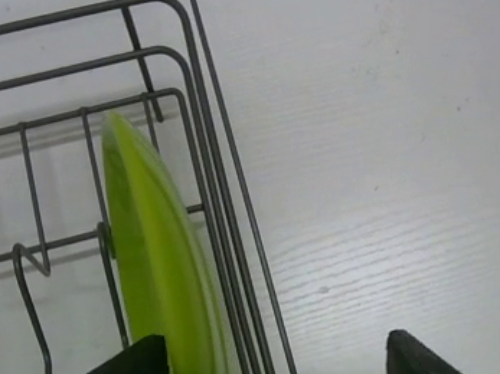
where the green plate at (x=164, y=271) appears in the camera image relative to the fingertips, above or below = above
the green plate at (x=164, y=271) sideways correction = left 2.7 centimeters
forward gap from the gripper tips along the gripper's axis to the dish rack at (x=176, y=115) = 17.0 centimeters
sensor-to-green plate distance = 13.8 centimeters
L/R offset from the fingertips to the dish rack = left 5.6 centimeters
